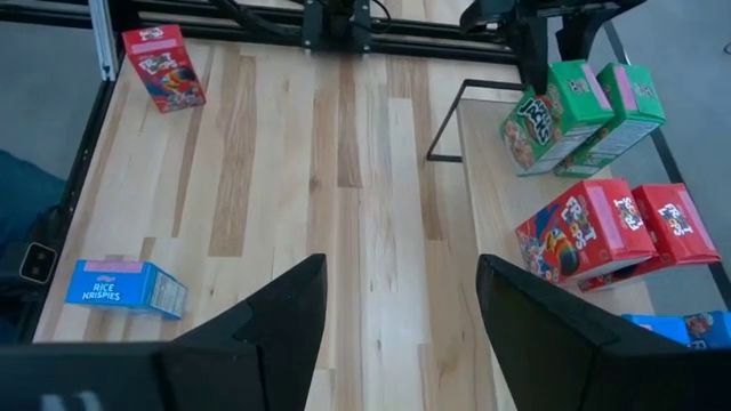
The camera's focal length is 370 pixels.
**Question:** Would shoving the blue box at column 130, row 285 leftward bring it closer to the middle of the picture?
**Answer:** No

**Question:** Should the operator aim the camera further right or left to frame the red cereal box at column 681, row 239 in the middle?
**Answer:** Right

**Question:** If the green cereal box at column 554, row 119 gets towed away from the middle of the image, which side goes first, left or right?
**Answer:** Right

